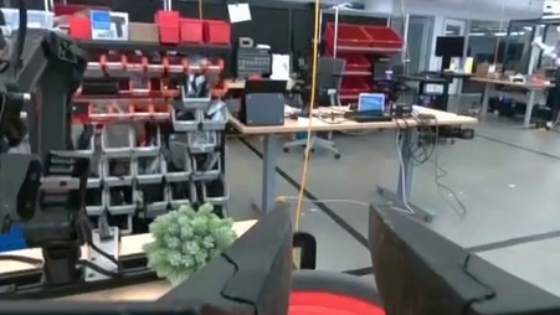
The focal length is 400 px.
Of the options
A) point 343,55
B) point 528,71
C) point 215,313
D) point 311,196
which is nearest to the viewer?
point 215,313

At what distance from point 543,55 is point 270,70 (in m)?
4.209

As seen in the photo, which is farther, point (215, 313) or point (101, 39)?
point (101, 39)

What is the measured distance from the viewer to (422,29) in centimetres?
560.3

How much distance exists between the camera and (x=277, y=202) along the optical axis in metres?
3.118

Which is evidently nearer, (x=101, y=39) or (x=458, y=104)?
(x=101, y=39)

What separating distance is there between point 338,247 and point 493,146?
3.574 meters

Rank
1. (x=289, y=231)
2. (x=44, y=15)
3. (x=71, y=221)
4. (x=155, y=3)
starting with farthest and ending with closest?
1. (x=155, y=3)
2. (x=44, y=15)
3. (x=71, y=221)
4. (x=289, y=231)

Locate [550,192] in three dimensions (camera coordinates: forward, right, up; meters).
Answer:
(3.629, 2.508, -0.328)

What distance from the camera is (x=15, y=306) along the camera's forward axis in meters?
0.036

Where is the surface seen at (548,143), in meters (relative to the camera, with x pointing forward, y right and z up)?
(5.392, 3.698, 0.197)

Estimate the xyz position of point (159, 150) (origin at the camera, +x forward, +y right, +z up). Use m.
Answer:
(2.243, -0.667, 0.039)

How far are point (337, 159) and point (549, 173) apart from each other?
2285 mm

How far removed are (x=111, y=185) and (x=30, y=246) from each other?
65.30 inches

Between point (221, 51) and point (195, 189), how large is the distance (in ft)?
2.671

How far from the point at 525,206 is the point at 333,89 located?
7.315 ft

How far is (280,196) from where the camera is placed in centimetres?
335.2

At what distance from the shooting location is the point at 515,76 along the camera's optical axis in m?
6.001

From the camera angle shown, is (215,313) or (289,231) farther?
(289,231)

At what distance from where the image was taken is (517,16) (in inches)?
227.67

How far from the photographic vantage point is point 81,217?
64.3cm

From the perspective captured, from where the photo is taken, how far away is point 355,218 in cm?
302.7

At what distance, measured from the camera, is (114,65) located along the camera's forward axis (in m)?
2.107
